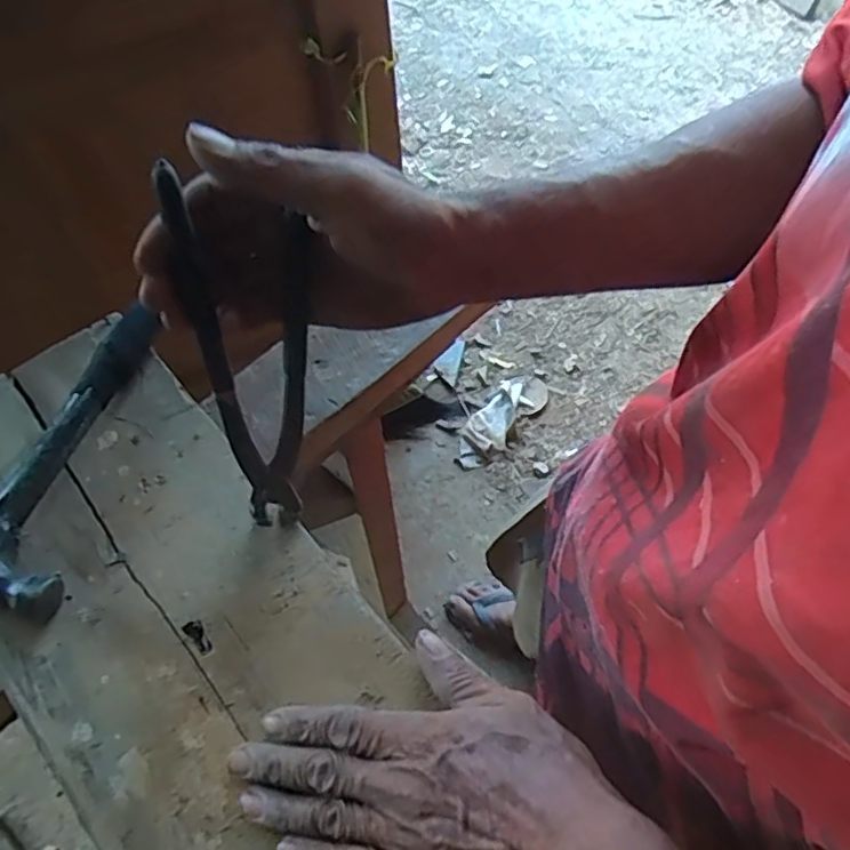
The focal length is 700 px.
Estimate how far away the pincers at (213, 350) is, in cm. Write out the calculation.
Edges: (158, 161), (287, 523)
Physical span ≈ 20.5 cm
Apparent span = √((287 − 158)² + (523 − 161)²) = 384 px
Depth = focal length × physical span / apparent span = 700 × 20.5 / 384 = 37.4 cm
